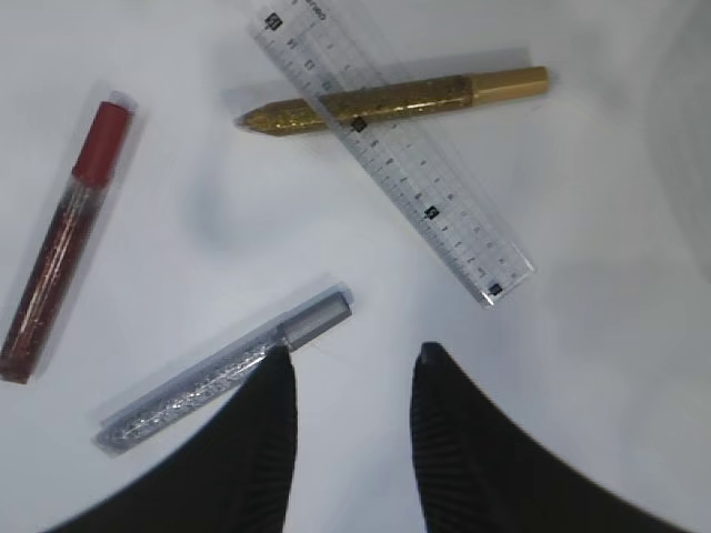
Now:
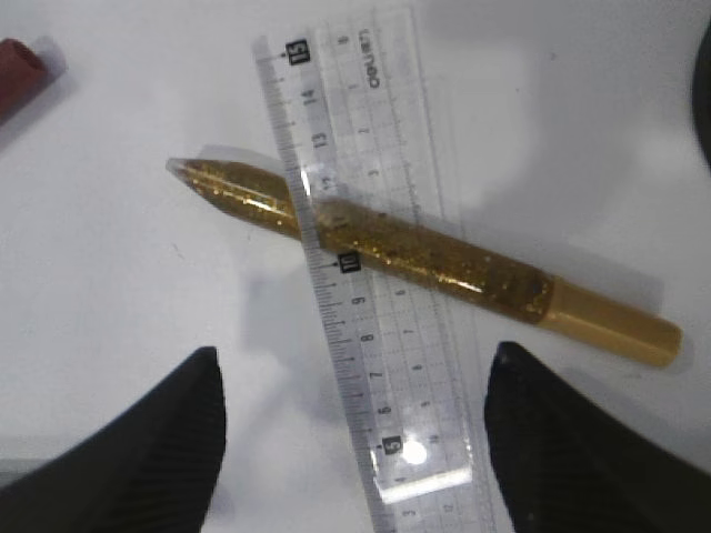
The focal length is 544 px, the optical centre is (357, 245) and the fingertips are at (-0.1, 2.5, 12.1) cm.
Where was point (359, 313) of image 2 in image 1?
[378, 150]
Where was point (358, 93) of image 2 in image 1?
[317, 27]
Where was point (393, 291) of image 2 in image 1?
[390, 128]
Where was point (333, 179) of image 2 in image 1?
[328, 82]
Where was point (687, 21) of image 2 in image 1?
out of view
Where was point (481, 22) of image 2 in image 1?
out of view
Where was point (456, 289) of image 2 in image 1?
[421, 109]
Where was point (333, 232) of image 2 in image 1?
[343, 112]
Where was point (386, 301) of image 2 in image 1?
[389, 135]
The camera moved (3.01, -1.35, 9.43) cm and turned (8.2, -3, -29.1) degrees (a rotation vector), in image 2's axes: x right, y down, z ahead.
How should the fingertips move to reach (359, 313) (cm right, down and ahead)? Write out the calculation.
Same point in image 1: (378, 150)
Lens distortion: small
Without the rotation = (378, 150) rotated by (-8.2, 3, 29.1) degrees = (429, 254)
Shift in x = 429 − 359 = 70 px
Pixels from centre = 429 − 357 = 72 px
Depth = (focal length × move right − pixels from centre × move ahead) / shift = (544 × 3.01 − 72 × 9.43) / 70 = (1637.44 − 678.96) / 70 = 958.48 / 70 = 13.7 cm
Right of the camera = (x − centre x) × depth / focal length = (359 − 357) × 13.7 / 544 = 0.1 cm
Down from the camera = (y − centre y) × depth / focal length = (313 − 245) × 13.7 / 544 = 1.7 cm
Offset = (right, down, depth) − fingertips = (0.1, 1.7, 13.7) − (-0.1, 2.5, 12.1) = (0.2, -0.8, 1.6) cm
Between the fingers? no
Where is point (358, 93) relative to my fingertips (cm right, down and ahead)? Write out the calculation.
Same point in image 1: (317, 27)
Lens distortion: small
Without the rotation = (317, 27) rotated by (-8.2, 3, 29.1) degrees = (433, 124)
Shift in x = 433 − 358 = 75 px
Pixels from centre = 433 − 357 = 76 px
Depth = (focal length × move right − pixels from centre × move ahead) / shift = (544 × 3.01 − 76 × 9.43) / 75 = (1637.44 − 716.68) / 75 = 920.76 / 75 = 12.3 cm
Right of the camera = (x − centre x) × depth / focal length = (358 − 357) × 12.3 / 544 = 0.0 cm
Down from the camera = (y − centre y) × depth / focal length = (93 − 245) × 12.3 / 544 = -3.4 cm
Offset = (right, down, depth) − fingertips = (0.0, -3.4, 12.3) − (-0.1, 2.5, 12.1) = (0.1, -5.9, 0.2) cm
Between the fingers? no
